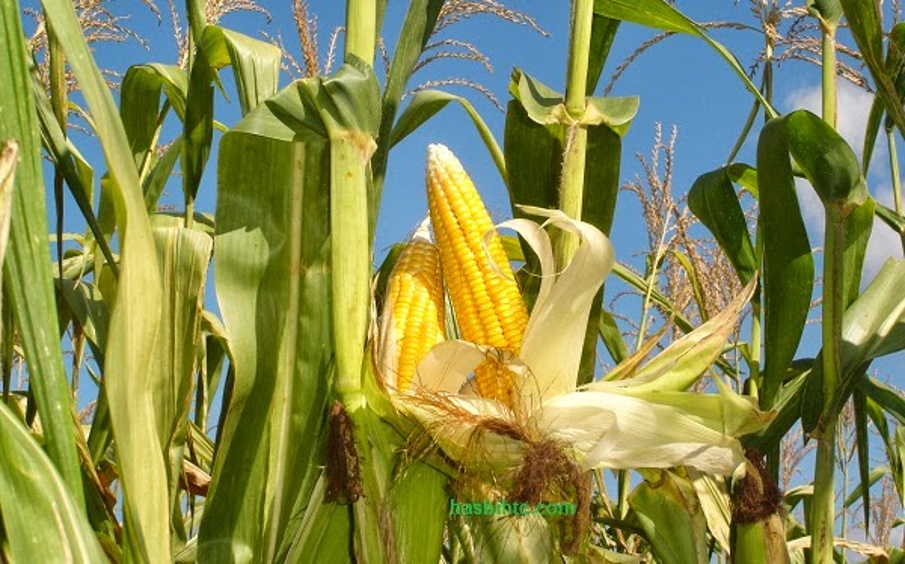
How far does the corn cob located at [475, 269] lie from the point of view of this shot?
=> Looks like 93.4 centimetres.
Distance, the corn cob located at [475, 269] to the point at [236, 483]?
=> Estimated: 20.8 centimetres.
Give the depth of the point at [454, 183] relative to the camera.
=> It's about 96.0 centimetres away.
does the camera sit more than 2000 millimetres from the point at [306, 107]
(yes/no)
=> No.
